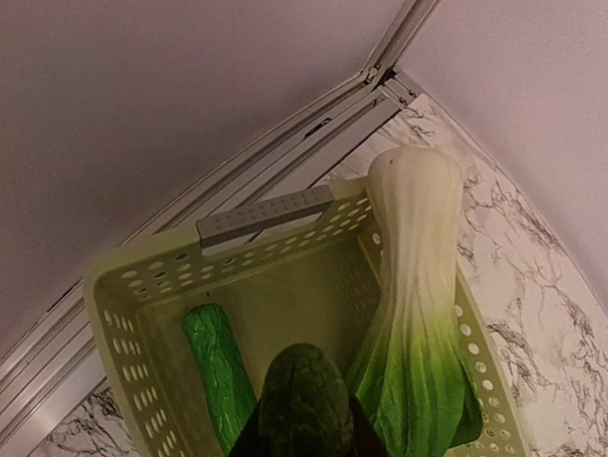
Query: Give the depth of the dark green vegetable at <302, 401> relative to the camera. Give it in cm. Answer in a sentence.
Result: Measured from the camera, the dark green vegetable at <302, 401> is 6.6 centimeters away.
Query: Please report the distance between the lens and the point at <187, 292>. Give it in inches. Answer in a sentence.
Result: In this image, the depth of the point at <187, 292> is roughly 8.9 inches.
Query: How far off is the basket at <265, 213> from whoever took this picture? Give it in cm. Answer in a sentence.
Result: Along the camera's viewing axis, the basket at <265, 213> is 18.4 centimeters out.
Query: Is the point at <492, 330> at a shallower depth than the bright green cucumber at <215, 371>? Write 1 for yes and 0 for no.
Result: 0
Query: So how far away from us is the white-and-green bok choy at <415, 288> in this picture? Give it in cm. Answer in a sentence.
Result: From the viewpoint of this photo, the white-and-green bok choy at <415, 288> is 17.2 centimeters away.
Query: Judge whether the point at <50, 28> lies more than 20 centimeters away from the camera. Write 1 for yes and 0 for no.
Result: 0
